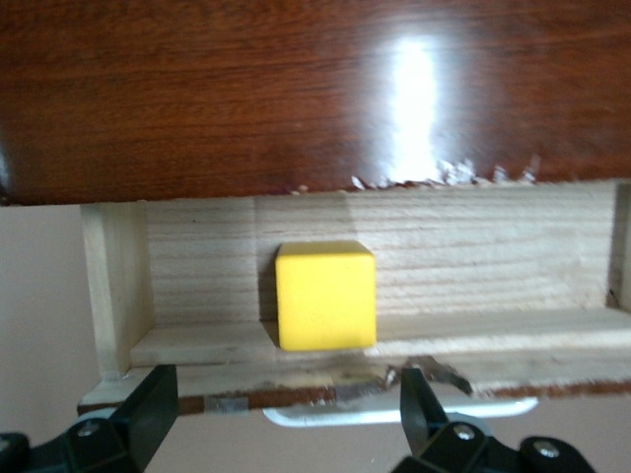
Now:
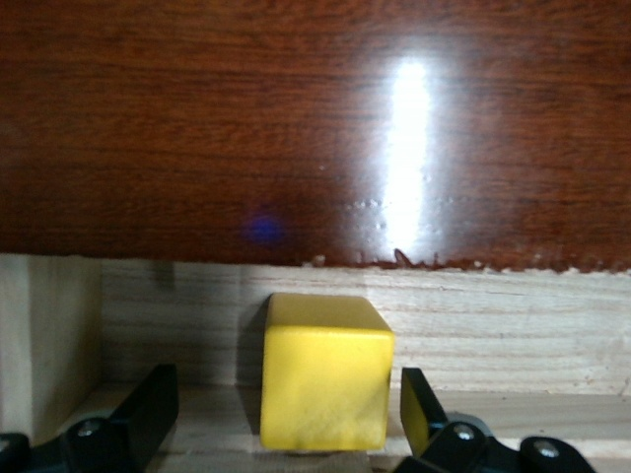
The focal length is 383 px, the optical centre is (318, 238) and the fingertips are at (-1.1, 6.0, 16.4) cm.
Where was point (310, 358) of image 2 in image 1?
[310, 278]
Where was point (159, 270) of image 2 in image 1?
[191, 232]
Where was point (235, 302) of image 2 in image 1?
[253, 252]
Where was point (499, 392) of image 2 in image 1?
[477, 312]
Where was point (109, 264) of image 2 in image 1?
[153, 230]
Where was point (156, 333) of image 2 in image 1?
[193, 283]
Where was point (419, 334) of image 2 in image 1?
[405, 268]
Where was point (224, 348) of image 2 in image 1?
[248, 291]
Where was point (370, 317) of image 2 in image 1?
[357, 248]
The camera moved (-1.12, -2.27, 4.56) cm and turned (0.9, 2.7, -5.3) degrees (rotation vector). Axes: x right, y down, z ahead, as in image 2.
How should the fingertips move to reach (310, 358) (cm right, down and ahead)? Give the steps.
Match in image 1: (310, 278)
Lens distortion: small
With the camera's turn undone = (310, 278) rotated by (-0.9, -2.7, 5.3) degrees = (288, 282)
Disparity in y = 282 - 358 = -76 px
Pixels from centre = 282 - 238 = 44 px
Depth = (focal length × move down - pixels from centre × move ahead) / disparity = (383 × (-2.27) - 44 × 4.56) / (-76) = (-869.41 - 200.64) / (-76) = -1070.05 / (-76) = 14.1 cm
Right of the camera = (x - centre x) × depth / focal length = (310 - 318) × 14.1 / 383 = -0.3 cm
Down from the camera = (y - centre y) × depth / focal length = (358 - 238) × 14.1 / 383 = 4.4 cm
From the fingertips = (right, down, depth) - fingertips = (-0.3, 4.4, 14.1) - (-1.1, 6.0, 16.4) = (0.8, -1.6, -2.3) cm
If I closed now, would that point be between the fingertips? maybe
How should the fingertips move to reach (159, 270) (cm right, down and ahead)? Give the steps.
Match in image 1: (191, 232)
Lens distortion: small
With the camera's turn undone = (191, 232) rotated by (-0.9, -2.7, 5.3) degrees = (172, 225)
Disparity in y = 225 - 270 = -45 px
Pixels from centre = 225 - 238 = -13 px
Depth = (focal length × move down - pixels from centre × move ahead) / disparity = (383 × (-2.27) - (-13) × 4.56) / (-45) = (-869.41 - (-59.28)) / (-45) = -810.13 / (-45) = 18.0 cm
Right of the camera = (x - centre x) × depth / focal length = (159 - 318) × 18.0 / 383 = -7.5 cm
Down from the camera = (y - centre y) × depth / focal length = (270 - 238) × 18.0 / 383 = 1.5 cm
From the fingertips = (right, down, depth) - fingertips = (-7.5, 1.5, 18.0) - (-1.1, 6.0, 16.4) = (-6.4, -4.5, 1.6) cm
If I closed now, would that point be between the fingertips? no
